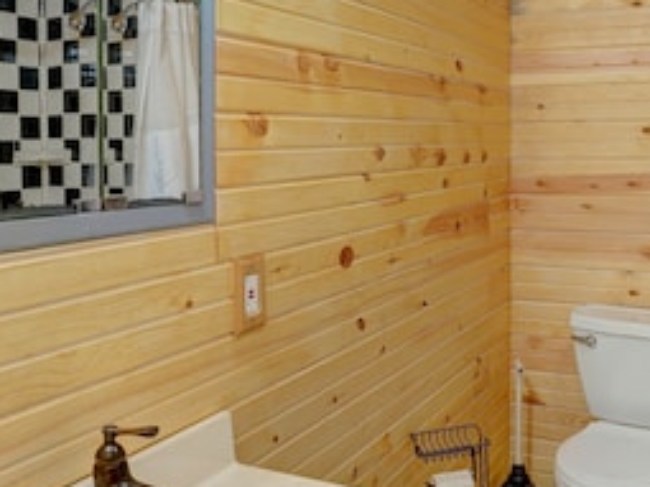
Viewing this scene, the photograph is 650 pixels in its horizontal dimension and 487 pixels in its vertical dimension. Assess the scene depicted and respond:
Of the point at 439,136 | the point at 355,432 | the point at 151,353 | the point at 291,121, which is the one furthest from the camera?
the point at 439,136

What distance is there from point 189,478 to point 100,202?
1.64ft

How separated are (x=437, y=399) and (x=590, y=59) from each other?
1336 mm

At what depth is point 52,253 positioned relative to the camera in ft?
3.74

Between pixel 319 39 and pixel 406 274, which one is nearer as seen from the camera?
pixel 319 39

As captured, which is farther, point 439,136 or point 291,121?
point 439,136

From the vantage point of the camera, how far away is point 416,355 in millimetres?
2136

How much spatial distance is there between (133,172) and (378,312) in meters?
0.86

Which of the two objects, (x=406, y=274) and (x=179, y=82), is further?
(x=406, y=274)

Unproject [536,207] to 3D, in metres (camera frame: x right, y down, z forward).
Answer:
(0.82, -0.14, 2.74)

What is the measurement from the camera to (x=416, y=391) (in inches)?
84.2

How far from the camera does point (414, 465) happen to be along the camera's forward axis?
214 centimetres

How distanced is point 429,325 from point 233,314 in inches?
34.9

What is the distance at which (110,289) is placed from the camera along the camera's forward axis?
1227 millimetres

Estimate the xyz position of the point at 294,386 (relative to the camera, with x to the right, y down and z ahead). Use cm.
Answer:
(-5, 30, 164)

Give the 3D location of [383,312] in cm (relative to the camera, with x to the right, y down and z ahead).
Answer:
(16, 17, 196)

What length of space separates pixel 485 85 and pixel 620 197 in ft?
2.13

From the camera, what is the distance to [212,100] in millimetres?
1369

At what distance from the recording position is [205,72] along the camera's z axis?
1351 mm

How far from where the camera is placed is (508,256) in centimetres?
278

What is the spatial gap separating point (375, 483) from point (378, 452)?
0.07m

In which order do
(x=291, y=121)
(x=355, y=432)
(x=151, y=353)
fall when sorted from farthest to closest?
(x=355, y=432) > (x=291, y=121) > (x=151, y=353)

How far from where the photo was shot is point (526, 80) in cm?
269
